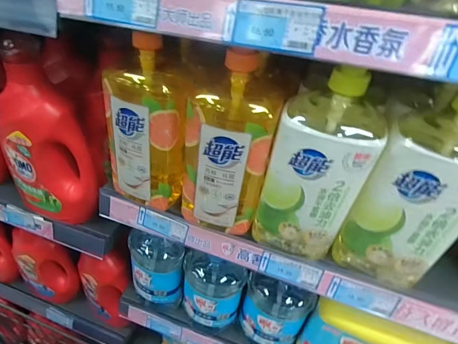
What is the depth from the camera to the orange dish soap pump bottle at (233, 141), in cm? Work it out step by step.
Edge pixels: (251, 50), (204, 225)
Physical size parallel to the image plane ≈ 23.2 cm
Size in pixels = √((251 − 204)² + (225 − 50)²) = 181 px
Focal length ≈ 330 px
Depth = focal length × physical size ÷ size in pixels = 330 × 23.2 ÷ 181 = 42.3 cm
